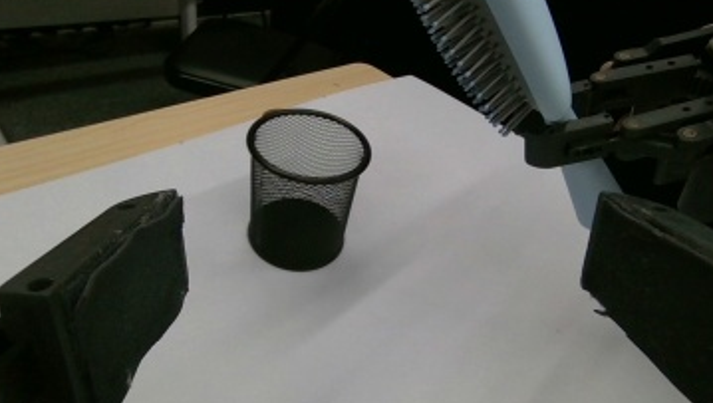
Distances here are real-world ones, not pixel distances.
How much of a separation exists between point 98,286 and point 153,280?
1.6 cm

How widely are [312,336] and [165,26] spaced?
2.28 metres

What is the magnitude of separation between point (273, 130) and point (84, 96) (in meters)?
1.60

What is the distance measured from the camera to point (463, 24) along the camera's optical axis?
0.17 m

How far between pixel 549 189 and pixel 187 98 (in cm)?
154.8

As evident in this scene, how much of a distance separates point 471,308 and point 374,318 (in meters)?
0.09

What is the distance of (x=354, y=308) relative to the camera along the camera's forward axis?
1.089 ft

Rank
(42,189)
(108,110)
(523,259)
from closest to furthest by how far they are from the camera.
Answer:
(42,189)
(523,259)
(108,110)

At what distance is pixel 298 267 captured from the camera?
0.35 m

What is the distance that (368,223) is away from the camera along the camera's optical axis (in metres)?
0.41

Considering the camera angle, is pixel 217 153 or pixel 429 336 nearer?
pixel 429 336

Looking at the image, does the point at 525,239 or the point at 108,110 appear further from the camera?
the point at 108,110

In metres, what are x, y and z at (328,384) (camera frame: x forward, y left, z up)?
(0.282, 0.018, -0.121)

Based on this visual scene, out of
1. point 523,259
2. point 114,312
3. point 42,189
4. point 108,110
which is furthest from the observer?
point 108,110

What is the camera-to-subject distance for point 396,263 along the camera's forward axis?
0.38 meters

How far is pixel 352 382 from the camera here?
0.940 ft

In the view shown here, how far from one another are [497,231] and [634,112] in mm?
218

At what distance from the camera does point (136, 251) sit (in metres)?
0.08

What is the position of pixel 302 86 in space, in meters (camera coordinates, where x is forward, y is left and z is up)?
(0.639, 0.079, 0.170)

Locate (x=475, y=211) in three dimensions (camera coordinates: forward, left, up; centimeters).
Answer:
(45.8, -12.7, -1.1)

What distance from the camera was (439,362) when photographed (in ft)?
1.02

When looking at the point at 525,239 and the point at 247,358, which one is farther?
the point at 525,239

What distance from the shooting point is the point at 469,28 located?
0.17 meters
